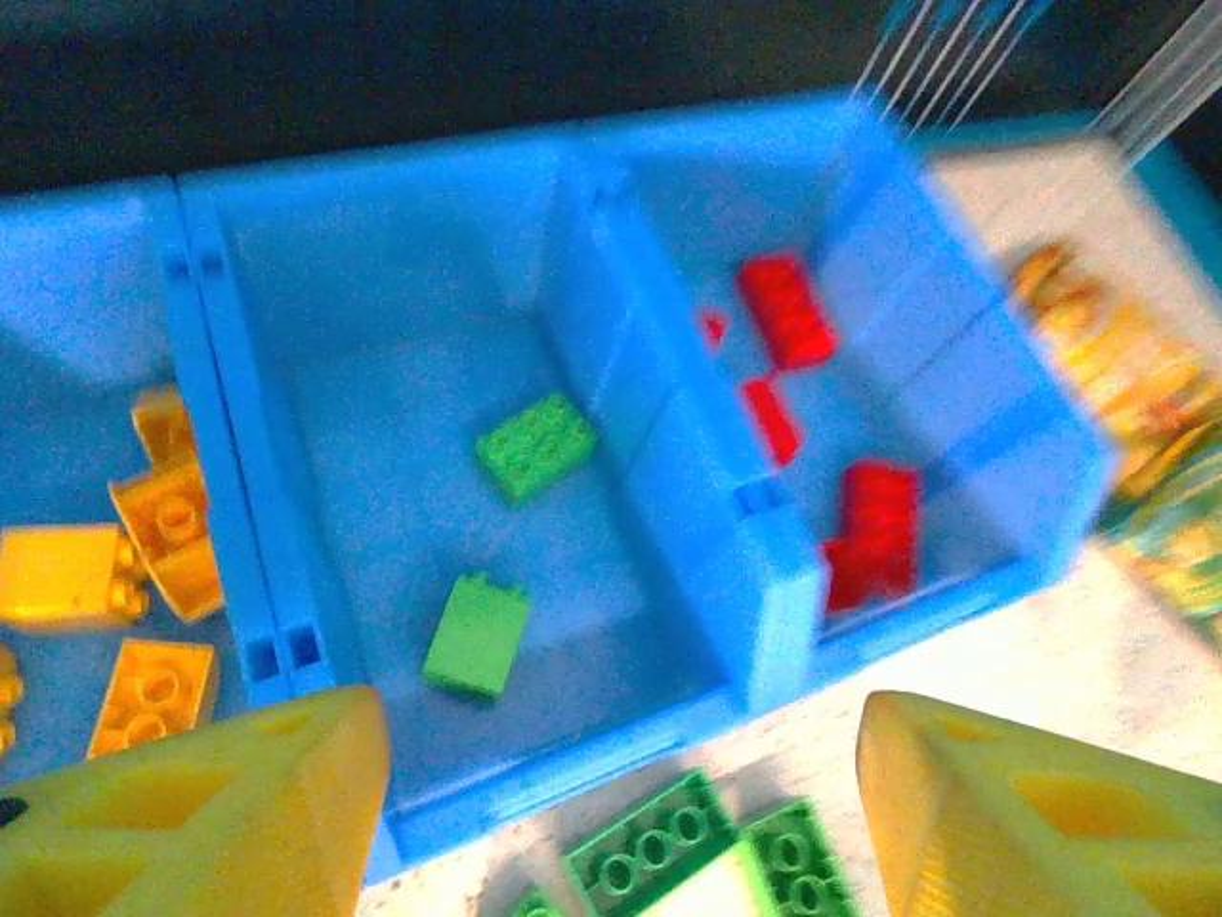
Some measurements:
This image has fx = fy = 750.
narrower than 50 millimetres, the green lego near column 545, row 440? Write 1 for yes and 0 for no.
=> 1
Which is nearer to us in this shot, the yellow-orange lego near column 69, row 577 or the blue tray near column 401, row 297?
=> the yellow-orange lego
how far away is the green brick near column 808, row 883 from the camera in this shot
Use mm. No need to be exact.
=> 289 millimetres
